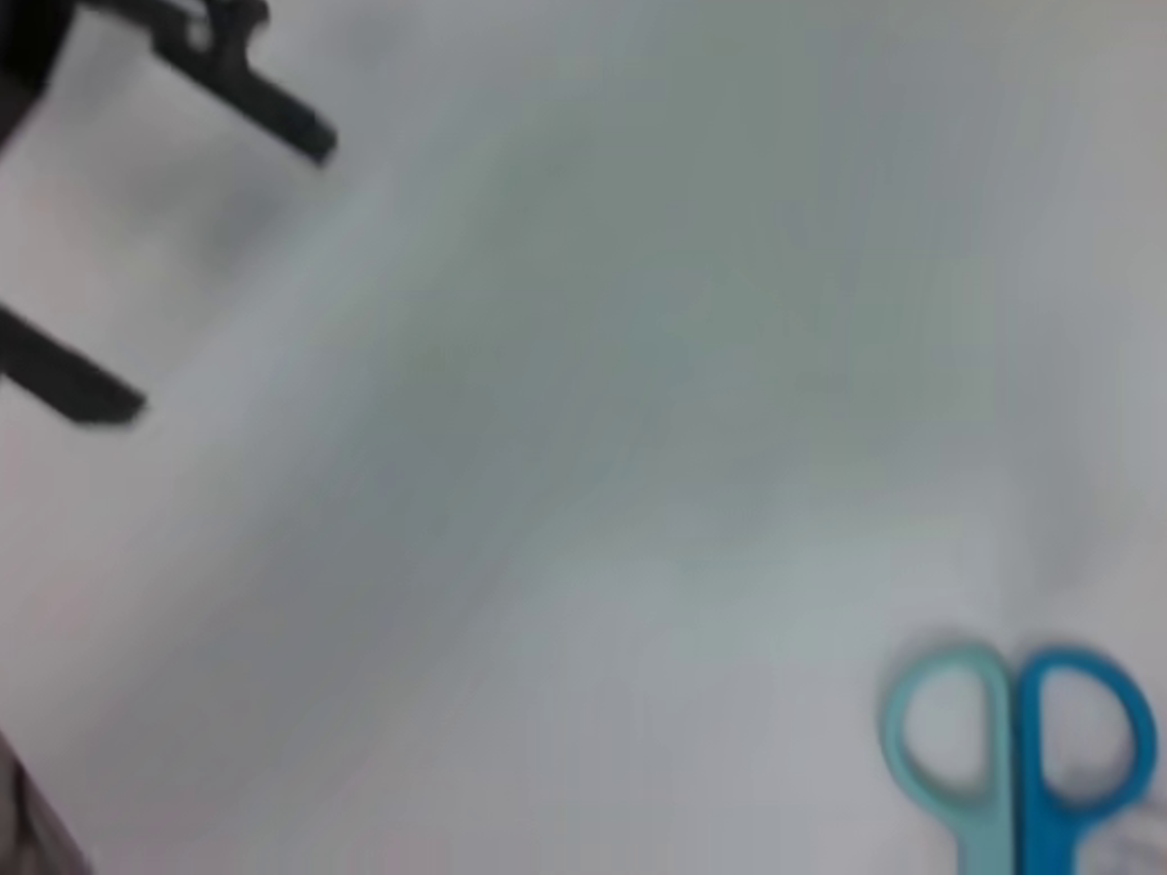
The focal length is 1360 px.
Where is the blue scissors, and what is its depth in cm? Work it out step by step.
Pixel: (1017, 828)
Endpoints: (887, 759), (1156, 759)
Apparent size = 1156 − 887 = 269 px
True size ≈ 5.2 cm
Distance from the camera = focal length × true size ÷ apparent size = 1360 × 5.2 ÷ 269 = 26.3 cm
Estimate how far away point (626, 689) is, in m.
0.30
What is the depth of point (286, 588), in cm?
33.1
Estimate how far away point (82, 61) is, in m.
0.38
